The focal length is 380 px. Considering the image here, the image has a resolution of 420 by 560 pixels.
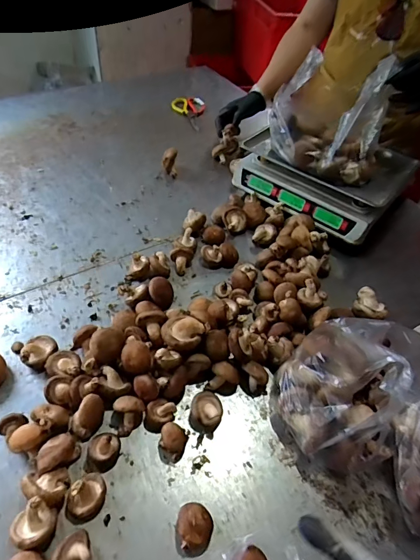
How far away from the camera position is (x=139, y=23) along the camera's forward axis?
1939 millimetres

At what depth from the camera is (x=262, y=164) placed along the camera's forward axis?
882 millimetres

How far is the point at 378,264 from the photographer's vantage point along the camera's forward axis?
0.791 m

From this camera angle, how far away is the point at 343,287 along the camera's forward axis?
0.812m

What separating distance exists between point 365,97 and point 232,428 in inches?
25.62

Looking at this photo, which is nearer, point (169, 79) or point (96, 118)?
point (96, 118)

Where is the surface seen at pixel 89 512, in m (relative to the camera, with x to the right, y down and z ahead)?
(-0.143, 0.274, 0.452)

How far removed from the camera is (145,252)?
2.504ft

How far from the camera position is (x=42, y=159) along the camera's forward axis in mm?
976

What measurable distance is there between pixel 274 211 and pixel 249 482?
535mm

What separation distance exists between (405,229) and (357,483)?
67.7 cm

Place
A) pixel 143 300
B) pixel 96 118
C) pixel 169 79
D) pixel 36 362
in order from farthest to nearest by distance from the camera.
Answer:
1. pixel 169 79
2. pixel 96 118
3. pixel 143 300
4. pixel 36 362

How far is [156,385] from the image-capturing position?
0.533 metres

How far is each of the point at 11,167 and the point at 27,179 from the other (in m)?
0.078

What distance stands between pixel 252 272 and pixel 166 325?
200 mm

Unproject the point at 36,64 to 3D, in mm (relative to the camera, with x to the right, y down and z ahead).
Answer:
(-993, -1230, 2192)

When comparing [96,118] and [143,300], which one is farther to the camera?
[96,118]

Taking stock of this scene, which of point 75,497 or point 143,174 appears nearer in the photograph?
point 75,497

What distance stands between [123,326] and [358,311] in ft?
1.333

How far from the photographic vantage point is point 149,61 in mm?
2060

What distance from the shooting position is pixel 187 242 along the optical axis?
0.766 meters

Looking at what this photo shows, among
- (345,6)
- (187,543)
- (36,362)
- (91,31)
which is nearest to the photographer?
(187,543)

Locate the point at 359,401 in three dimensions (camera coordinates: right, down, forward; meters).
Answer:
(0.214, 0.174, 0.547)
